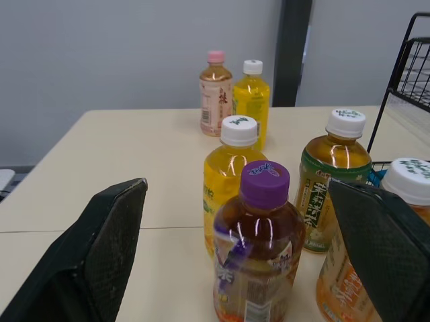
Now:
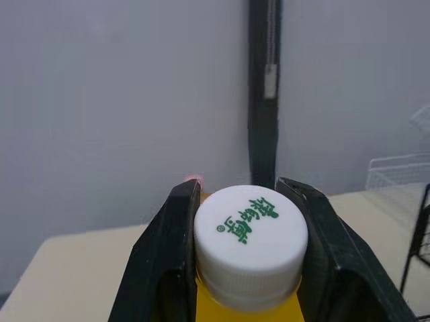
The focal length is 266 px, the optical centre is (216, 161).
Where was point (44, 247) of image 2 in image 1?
[87, 116]
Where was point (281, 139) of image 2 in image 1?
[308, 51]
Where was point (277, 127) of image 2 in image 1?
[305, 37]
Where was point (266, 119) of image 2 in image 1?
[294, 26]
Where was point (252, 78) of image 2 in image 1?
out of view
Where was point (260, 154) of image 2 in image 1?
[284, 64]
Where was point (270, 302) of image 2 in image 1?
on the gripper
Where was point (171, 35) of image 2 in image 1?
out of view
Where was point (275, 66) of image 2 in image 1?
out of view
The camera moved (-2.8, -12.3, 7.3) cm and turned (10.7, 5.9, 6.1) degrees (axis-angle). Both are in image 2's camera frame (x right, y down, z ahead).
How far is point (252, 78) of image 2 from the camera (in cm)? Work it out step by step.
Match in image 1: out of view, so can't triangulate
Depth by eye ~ 62.0 cm
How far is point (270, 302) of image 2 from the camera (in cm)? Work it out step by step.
Match in image 1: it moves with the camera, so can't triangulate
Depth by eye ~ 6.7 cm
